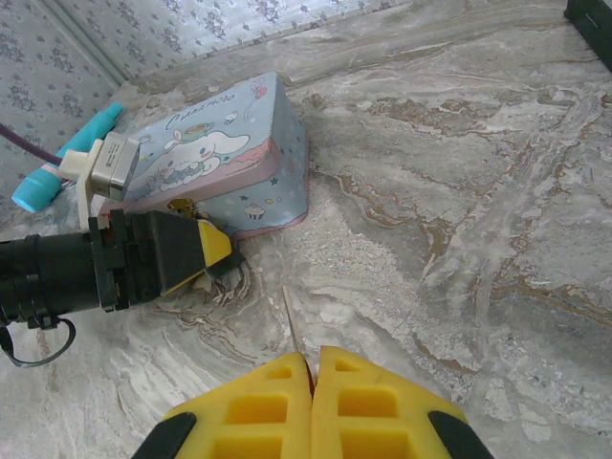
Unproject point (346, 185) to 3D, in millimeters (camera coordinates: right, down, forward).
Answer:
(33, -37, 319)

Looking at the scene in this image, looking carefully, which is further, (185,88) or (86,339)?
(185,88)

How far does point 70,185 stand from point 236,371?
475mm

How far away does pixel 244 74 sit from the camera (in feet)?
1.78

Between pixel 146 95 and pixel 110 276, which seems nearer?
pixel 110 276

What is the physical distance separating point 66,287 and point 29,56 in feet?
2.23

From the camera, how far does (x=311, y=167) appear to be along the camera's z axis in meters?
0.35

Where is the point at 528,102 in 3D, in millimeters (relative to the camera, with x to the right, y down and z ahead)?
(171, -98, 287)

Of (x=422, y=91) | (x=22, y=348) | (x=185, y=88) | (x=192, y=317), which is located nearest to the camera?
(x=192, y=317)

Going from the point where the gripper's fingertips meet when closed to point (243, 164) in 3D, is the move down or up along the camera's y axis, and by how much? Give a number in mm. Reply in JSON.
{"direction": "up", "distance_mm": 79}

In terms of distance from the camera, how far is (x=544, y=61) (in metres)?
0.30

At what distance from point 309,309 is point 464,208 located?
129mm

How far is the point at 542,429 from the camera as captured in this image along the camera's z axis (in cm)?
17.2

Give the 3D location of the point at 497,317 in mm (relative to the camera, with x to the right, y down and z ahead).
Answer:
(107, 50, 208)

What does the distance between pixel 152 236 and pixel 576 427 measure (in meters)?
0.25

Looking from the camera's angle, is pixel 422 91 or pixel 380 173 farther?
pixel 422 91

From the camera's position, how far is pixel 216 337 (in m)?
0.29

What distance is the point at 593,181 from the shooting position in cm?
23.0

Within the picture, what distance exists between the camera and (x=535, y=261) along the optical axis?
0.22 meters

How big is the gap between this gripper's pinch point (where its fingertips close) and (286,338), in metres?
0.17

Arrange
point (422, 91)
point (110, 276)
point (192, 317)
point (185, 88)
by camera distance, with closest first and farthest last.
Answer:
point (110, 276), point (192, 317), point (422, 91), point (185, 88)

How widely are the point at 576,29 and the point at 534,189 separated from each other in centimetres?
17.5

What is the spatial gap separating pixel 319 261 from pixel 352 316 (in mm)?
54

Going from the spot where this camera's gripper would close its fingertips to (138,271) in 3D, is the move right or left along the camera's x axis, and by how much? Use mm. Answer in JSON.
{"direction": "left", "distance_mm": 108}

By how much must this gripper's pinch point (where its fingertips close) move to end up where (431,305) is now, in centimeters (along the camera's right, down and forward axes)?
(7.5, 1.1, 13.5)

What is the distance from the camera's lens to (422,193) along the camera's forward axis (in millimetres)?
280

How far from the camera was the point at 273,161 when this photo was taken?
0.26 meters
